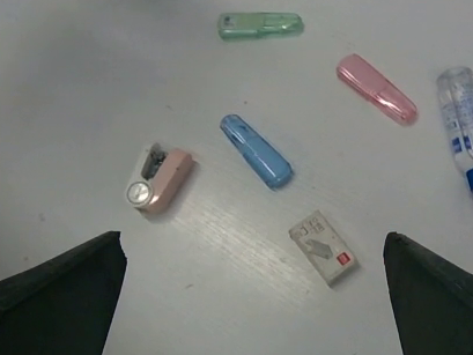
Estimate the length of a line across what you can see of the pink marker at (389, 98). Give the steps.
Real size ≈ 8.8 cm
Edge pixels: (341, 60), (416, 119)
Apparent size = √((416 - 341)² + (119 - 60)²) = 95 px
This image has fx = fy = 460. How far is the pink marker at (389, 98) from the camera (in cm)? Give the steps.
Distance = focal length × real size / apparent size = 460 × 8.8 / 95 = 42.6 cm
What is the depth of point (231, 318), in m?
0.370
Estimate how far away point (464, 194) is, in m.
0.376
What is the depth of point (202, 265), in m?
0.389
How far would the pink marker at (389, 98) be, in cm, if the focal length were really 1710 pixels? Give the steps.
Distance = focal length × real size / apparent size = 1710 × 8.8 / 95 = 158.4 cm
